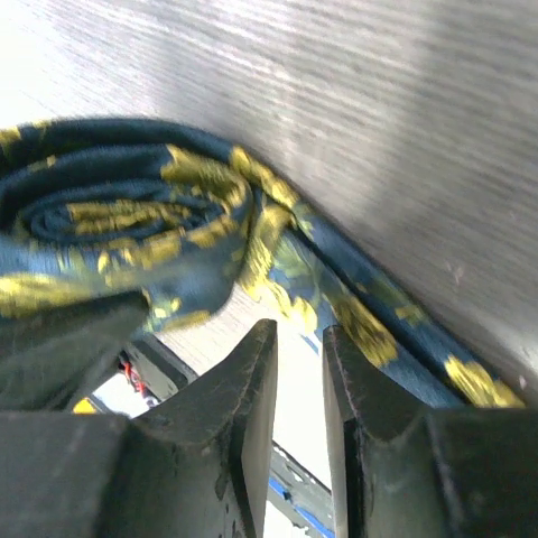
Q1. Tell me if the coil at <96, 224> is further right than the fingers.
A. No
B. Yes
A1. A.

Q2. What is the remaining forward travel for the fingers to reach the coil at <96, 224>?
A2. 12 mm

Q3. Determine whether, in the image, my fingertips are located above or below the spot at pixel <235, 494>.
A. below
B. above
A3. B.

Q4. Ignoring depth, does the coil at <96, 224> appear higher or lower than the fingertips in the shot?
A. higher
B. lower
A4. A.

